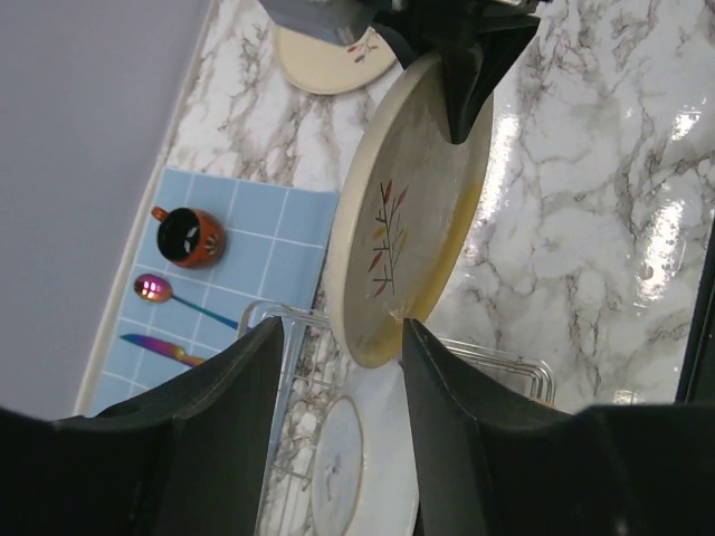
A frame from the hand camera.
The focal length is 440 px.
1. The pale plate at pixel (410,194), left or right of the fingertips, and how much?
right: 35 mm
2. Given the gripper's current pointing direction, how far ahead of the fingertips is the pale plate at pixel (410,194)?
about 115 mm
